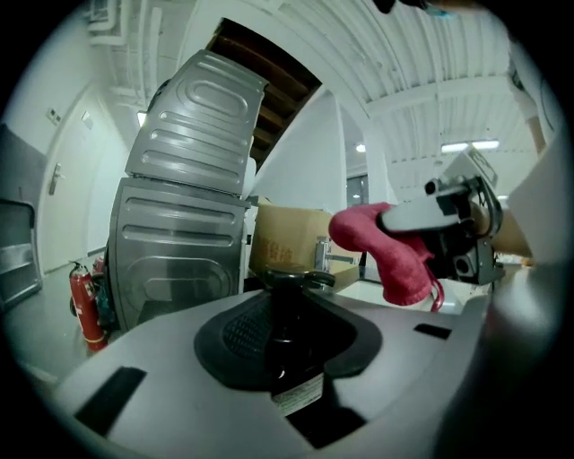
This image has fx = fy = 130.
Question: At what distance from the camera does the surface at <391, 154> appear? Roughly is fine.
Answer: 230cm

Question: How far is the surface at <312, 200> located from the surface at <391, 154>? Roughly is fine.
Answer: 264cm

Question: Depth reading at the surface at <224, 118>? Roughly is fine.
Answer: 49cm

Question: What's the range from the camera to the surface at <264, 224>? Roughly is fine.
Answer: 78cm

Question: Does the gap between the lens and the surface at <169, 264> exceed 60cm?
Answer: no

